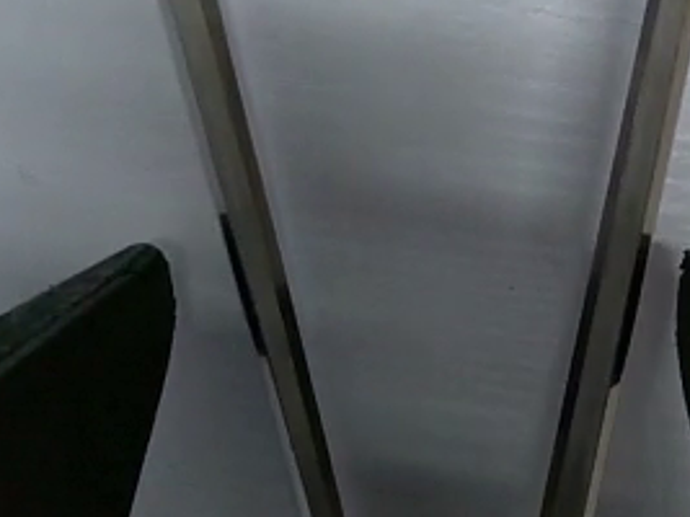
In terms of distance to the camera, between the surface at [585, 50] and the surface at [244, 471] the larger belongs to the surface at [244, 471].
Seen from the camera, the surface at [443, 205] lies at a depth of 15.6 cm.
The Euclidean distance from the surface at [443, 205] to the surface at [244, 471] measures 5.4 cm.
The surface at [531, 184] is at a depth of 15.4 cm.
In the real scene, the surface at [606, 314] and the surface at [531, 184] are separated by 2.4 cm, point to point.
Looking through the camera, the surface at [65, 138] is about 15.8 cm away.
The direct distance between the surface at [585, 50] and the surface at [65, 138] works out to 8.0 cm.
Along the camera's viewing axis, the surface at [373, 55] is 15.1 cm out.
